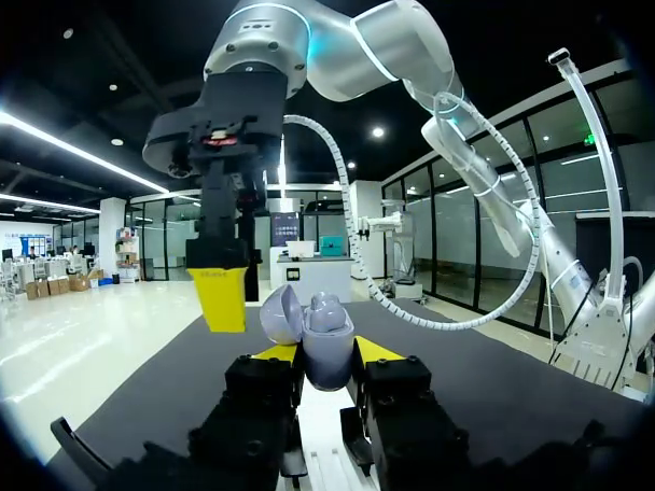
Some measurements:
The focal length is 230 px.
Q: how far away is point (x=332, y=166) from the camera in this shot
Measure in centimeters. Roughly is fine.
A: 467 cm.
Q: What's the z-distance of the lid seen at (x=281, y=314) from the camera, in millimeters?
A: 101 mm.
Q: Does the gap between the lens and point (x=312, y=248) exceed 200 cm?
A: Yes.
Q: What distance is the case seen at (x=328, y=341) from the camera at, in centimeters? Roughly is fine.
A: 9 cm.
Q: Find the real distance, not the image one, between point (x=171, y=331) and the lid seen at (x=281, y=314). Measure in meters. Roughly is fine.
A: 2.54 m.
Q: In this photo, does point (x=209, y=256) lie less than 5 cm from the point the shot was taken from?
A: No.
